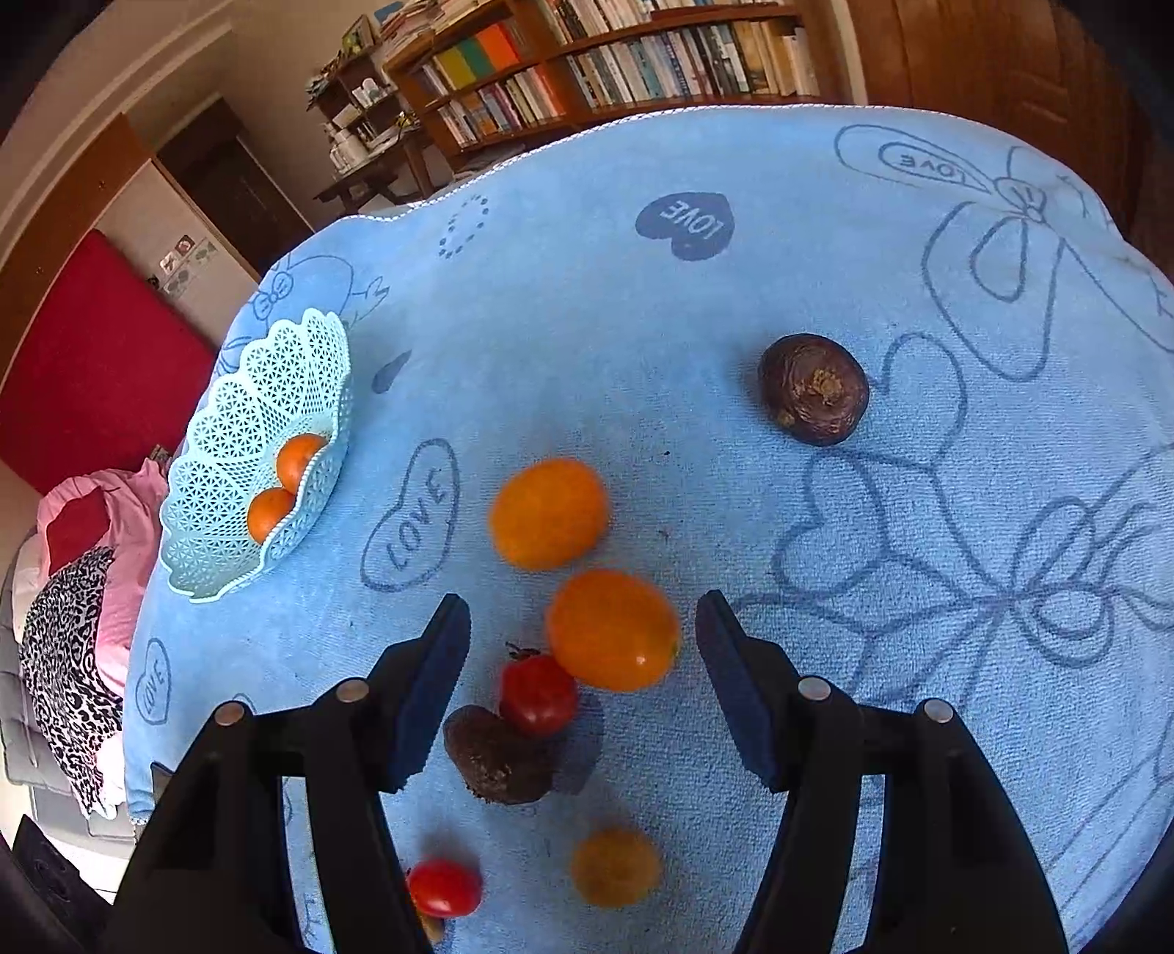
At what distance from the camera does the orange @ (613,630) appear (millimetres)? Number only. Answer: 123
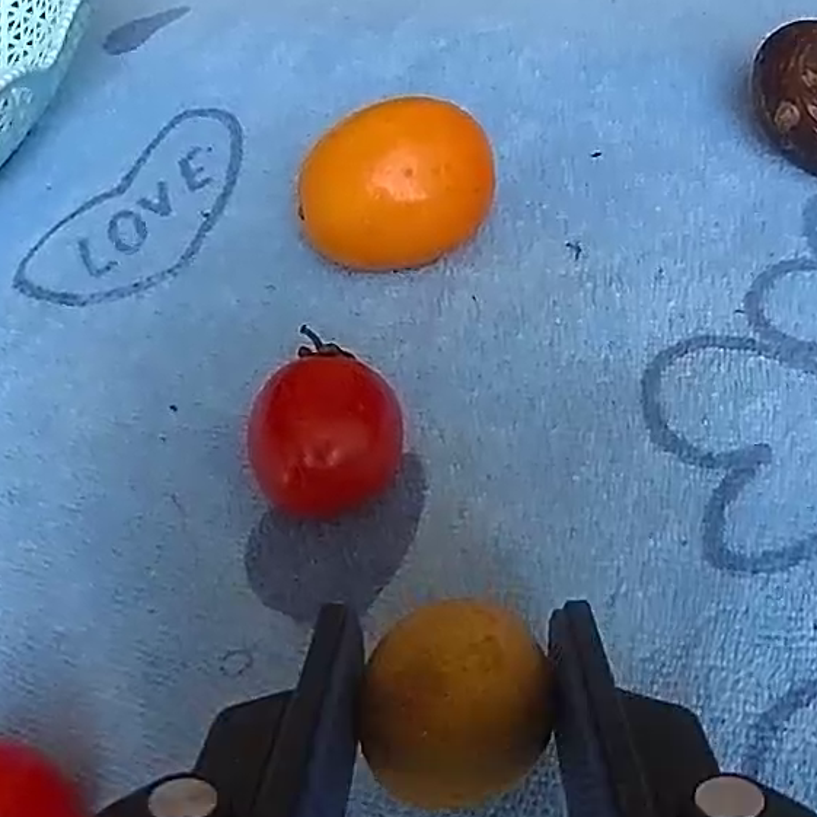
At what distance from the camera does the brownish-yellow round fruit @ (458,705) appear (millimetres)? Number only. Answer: 111
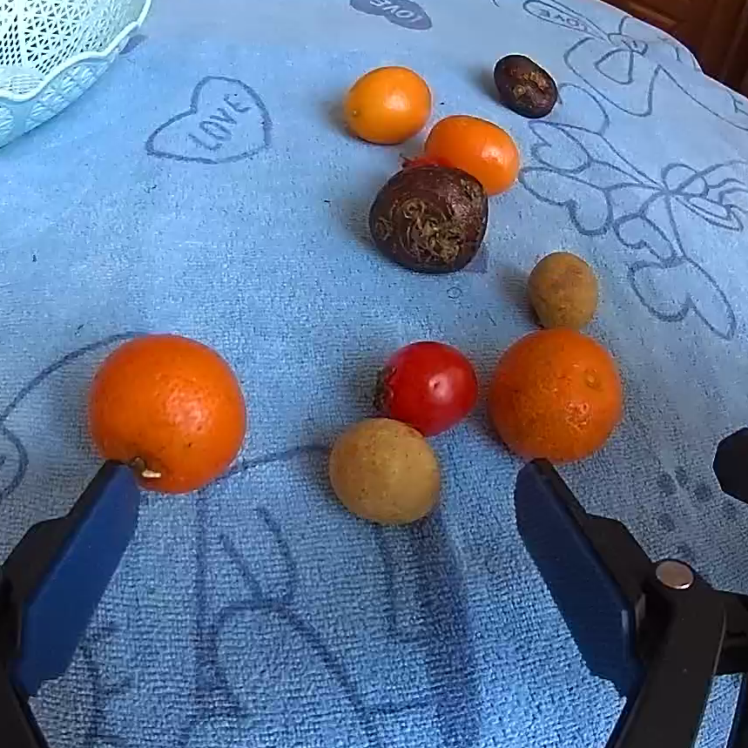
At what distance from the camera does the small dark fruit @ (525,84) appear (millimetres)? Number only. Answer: 274
